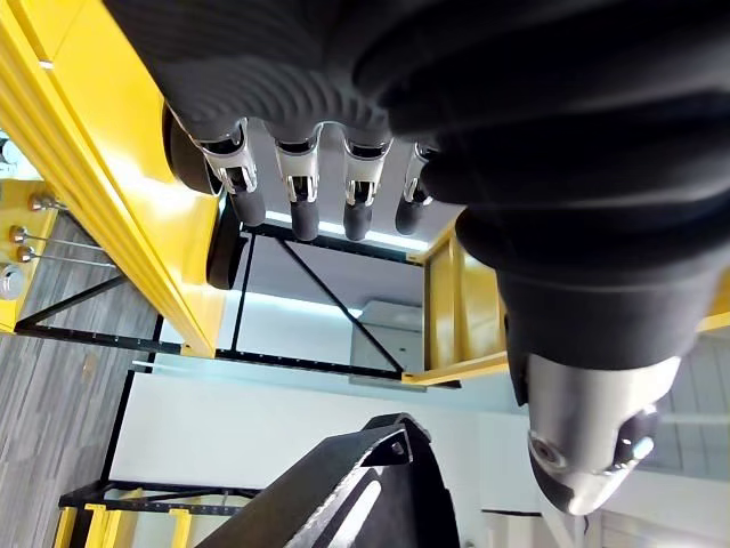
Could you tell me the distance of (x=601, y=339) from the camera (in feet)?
0.235

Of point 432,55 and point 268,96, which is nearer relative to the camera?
point 432,55

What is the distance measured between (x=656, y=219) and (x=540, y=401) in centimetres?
6.8

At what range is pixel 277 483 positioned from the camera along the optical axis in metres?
0.144

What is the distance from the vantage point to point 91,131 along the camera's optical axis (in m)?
0.237

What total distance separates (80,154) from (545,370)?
318 millimetres

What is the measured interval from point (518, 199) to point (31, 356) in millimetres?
1715

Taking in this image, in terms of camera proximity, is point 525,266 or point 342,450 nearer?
point 525,266

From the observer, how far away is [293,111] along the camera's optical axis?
0.268 feet

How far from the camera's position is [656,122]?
4.2 centimetres

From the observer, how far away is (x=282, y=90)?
73 mm

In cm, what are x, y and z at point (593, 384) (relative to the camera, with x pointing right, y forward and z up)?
(5.6, 8.5, -2.4)

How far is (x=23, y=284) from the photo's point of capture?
2.775 feet

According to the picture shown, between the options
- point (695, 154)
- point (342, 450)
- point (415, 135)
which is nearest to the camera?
point (695, 154)

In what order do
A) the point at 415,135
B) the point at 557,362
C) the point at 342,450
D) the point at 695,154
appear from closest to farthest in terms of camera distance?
the point at 695,154
the point at 415,135
the point at 557,362
the point at 342,450

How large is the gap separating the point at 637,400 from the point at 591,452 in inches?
1.12

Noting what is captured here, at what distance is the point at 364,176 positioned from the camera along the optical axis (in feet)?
0.499

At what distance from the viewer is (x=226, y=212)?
72.9 centimetres

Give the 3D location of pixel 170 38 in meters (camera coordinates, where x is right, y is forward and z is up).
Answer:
(-0.037, 0.062, 0.046)

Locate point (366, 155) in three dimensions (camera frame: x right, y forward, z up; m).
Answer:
(-0.002, 0.136, 0.052)

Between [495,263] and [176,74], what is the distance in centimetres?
7.8

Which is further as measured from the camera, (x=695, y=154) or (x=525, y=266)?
(x=525, y=266)

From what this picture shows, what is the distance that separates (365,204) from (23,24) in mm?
193
